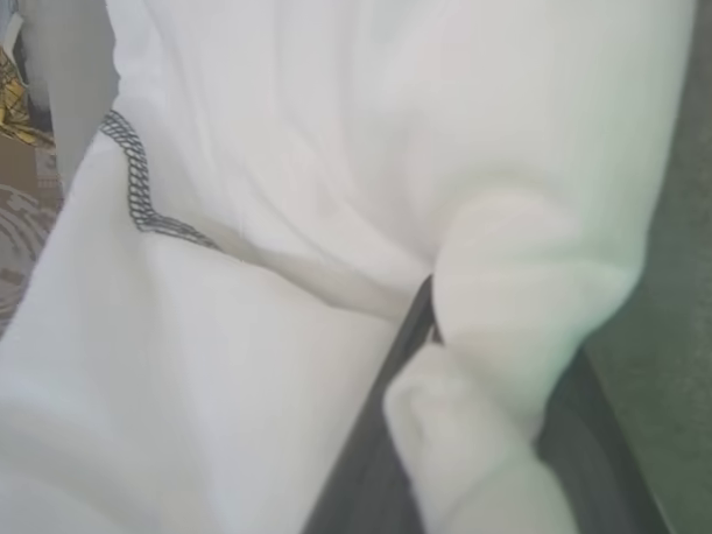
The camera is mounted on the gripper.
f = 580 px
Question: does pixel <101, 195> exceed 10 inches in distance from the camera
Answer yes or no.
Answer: no

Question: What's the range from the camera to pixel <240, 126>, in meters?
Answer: 0.145 meters

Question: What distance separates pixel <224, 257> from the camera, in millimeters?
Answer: 151 millimeters

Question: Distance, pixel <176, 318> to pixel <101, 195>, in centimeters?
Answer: 4.6 centimeters

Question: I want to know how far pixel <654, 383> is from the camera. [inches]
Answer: 3.9 inches

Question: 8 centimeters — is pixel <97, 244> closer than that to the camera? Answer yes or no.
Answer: no

